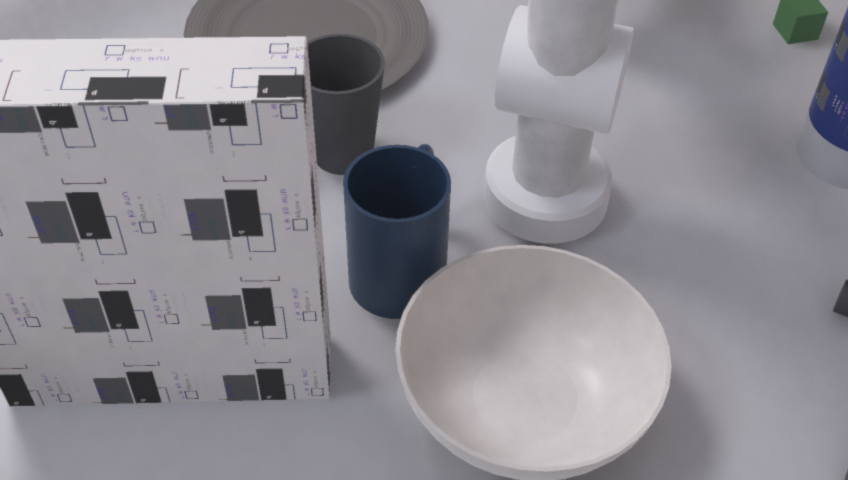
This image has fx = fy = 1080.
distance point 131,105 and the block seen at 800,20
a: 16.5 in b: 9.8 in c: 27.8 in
c
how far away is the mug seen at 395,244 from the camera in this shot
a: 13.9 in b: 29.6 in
b
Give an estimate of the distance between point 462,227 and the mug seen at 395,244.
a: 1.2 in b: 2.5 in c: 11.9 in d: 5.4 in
d
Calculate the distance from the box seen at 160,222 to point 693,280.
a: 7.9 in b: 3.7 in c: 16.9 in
c
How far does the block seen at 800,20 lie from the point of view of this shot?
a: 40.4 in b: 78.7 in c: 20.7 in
a
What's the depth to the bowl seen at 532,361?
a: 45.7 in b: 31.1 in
b
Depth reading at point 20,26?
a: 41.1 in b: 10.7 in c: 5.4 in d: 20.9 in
a
